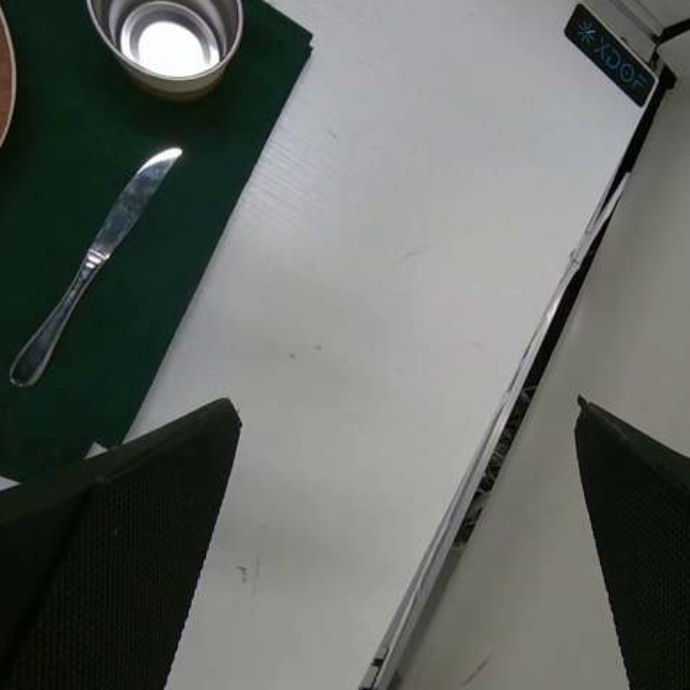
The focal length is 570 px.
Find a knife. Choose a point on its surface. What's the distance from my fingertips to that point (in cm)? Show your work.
Where the fingertips would meet: at (404, 413), depth ≈ 14.9 cm
Knife: at (92, 269), depth ≈ 37.8 cm
Forward = object depth - fingertip depth = 37.8 - 14.9 = 22.9 cm
Right of the fingertips ≈ -21.9 cm
Down from the fingertips ≈ -7.0 cm
Straight-line distance = √(forward² + right² + down²) = √(22.9² + (-21.9)² + (-7.0)²) = 32.5 cm
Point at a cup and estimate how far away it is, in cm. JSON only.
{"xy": [164, 37], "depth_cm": 37.8}
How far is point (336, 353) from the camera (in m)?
0.461
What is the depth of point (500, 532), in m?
0.553
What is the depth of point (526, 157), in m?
0.508
